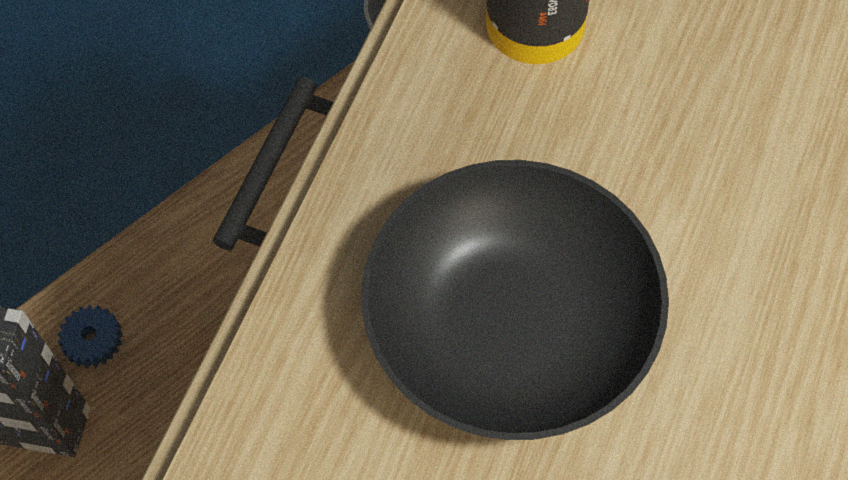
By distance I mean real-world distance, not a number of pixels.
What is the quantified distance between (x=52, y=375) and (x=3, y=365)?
0.278ft

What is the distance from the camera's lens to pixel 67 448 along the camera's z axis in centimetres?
94.0

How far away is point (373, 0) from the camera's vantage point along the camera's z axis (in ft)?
3.308

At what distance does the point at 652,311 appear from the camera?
0.576m

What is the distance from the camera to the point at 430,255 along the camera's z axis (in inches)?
23.87

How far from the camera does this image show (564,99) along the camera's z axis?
65.4 cm

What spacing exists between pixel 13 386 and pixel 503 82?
0.374 metres

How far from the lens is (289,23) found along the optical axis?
1.952 m

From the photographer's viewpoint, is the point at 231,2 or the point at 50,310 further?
the point at 231,2

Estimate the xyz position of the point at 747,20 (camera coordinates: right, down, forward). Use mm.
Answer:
(158, -107, 672)

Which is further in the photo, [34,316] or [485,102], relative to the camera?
[34,316]

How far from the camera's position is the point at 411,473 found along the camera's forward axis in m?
0.573

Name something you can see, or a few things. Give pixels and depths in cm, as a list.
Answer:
- bowl [514,299]: 60.3 cm

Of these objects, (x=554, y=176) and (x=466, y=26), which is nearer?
(x=554, y=176)

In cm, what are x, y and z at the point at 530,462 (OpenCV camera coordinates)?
(4.5, 9.3, 57.4)

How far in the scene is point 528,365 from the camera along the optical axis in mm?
589

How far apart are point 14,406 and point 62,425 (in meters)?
0.055

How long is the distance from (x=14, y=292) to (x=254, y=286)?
4.048 ft
